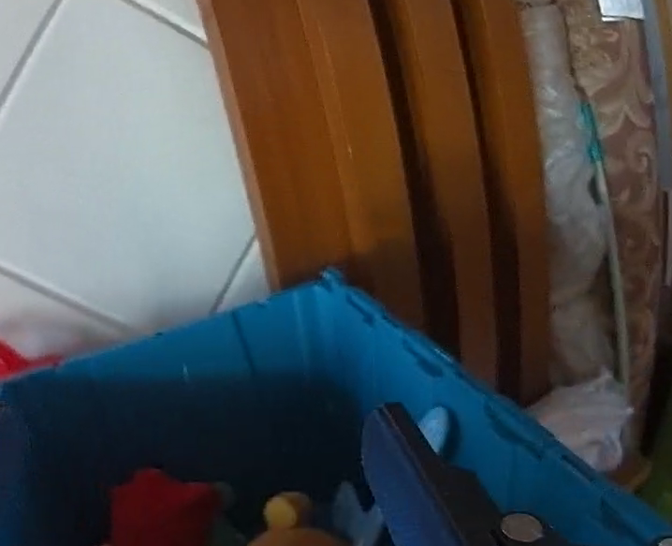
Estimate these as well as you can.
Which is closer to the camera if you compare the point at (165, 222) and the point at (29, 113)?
point at (29, 113)
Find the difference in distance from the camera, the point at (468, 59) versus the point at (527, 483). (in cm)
47
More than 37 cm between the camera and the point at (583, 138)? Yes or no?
Yes.
